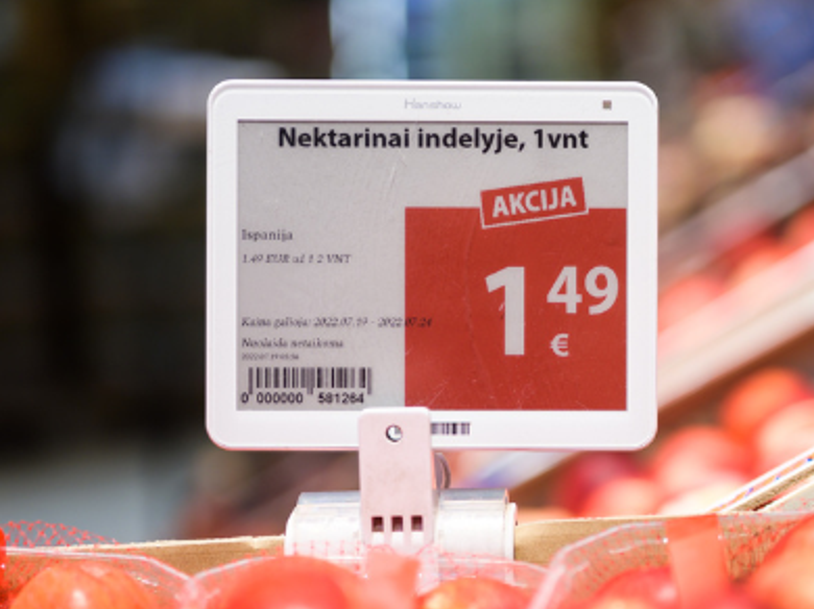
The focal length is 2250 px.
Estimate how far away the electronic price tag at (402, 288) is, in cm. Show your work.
Edge pixels: (206, 266), (656, 266)
Real size ~ 13.6 cm
Apparent size = 656 - 206 = 450 px
Distance = focal length * real size / apparent size = 2250 * 13.6 / 450 = 68.0 cm
